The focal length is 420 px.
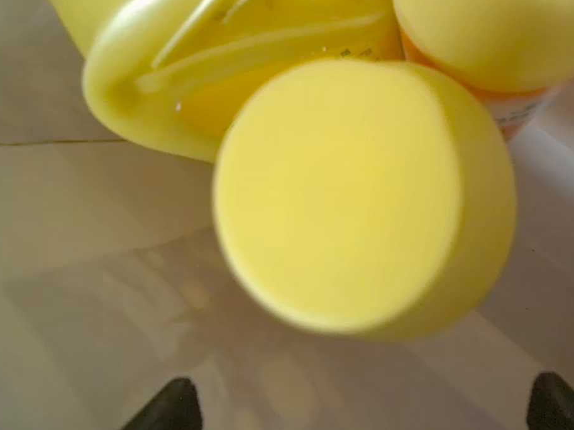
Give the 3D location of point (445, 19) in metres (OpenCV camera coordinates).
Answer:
(0.031, -0.035, 0.075)

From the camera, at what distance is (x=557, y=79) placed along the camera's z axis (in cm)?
7.7

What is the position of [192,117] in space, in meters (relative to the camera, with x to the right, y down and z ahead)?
(-0.026, -0.026, 0.123)

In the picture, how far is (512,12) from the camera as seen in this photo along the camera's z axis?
0.214 feet

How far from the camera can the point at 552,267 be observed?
0.240 metres

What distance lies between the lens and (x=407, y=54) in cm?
10.0

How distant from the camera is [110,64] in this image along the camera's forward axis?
0.310ft

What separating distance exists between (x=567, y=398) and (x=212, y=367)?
117mm

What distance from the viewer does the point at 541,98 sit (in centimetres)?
8.9

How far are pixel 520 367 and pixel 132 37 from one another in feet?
0.864

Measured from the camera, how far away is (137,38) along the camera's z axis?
0.293 feet

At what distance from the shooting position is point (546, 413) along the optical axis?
0.084 meters

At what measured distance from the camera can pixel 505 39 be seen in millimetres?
71

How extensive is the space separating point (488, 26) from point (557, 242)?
218 millimetres

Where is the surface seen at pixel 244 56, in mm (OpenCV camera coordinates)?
(-10, -37, 105)
